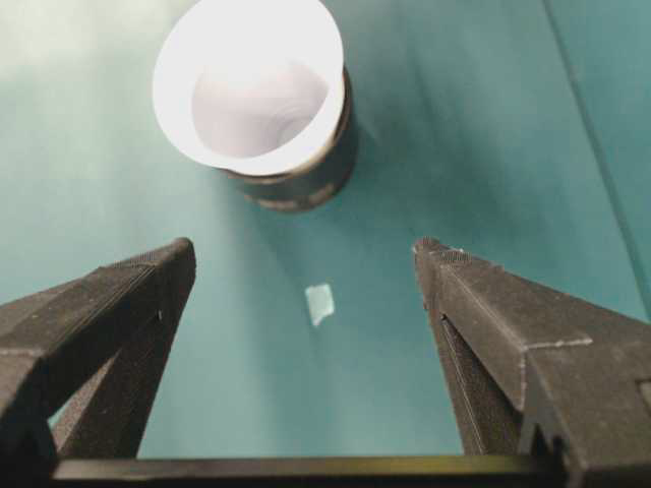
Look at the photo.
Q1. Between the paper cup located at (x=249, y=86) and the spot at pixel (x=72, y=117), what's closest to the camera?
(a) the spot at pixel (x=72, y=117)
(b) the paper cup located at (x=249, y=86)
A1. b

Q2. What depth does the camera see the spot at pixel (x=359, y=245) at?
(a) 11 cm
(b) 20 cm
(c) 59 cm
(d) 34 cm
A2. d

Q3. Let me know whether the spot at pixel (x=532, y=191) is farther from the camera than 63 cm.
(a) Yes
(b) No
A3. b

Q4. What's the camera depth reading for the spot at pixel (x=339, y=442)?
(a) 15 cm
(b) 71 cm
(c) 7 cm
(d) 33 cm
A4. d

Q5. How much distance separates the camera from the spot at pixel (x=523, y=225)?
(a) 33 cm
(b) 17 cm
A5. a

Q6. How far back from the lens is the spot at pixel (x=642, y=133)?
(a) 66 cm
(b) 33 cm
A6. b

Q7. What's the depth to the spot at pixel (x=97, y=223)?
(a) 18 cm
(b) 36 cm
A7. b

